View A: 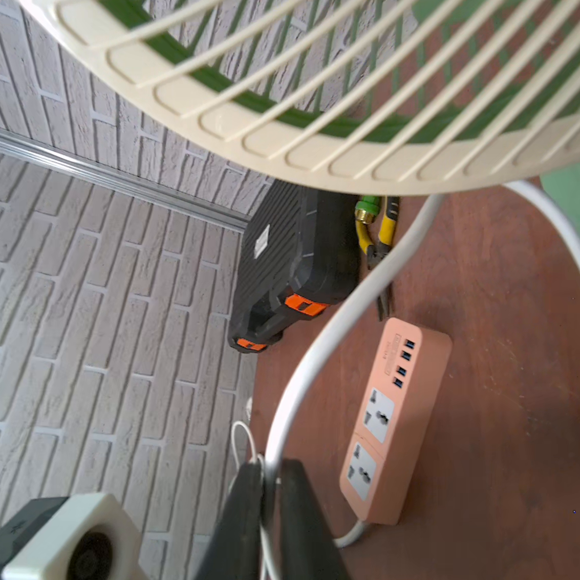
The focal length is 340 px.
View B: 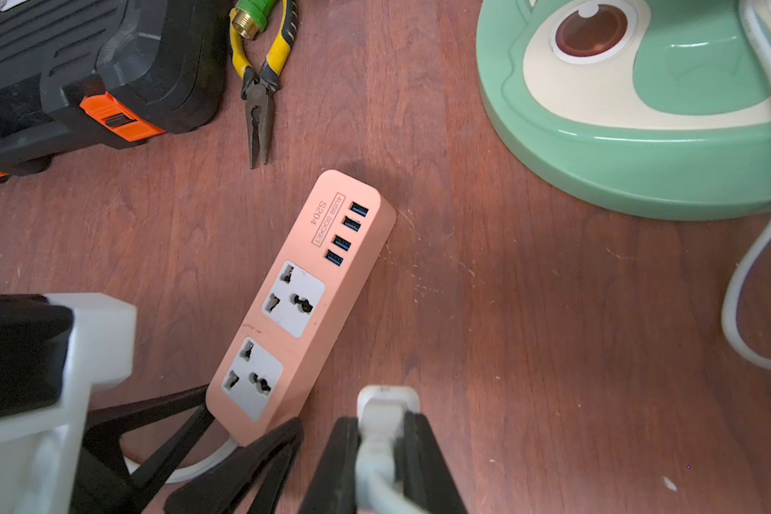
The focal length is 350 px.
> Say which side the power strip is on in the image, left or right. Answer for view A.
right
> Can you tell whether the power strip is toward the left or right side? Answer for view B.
left
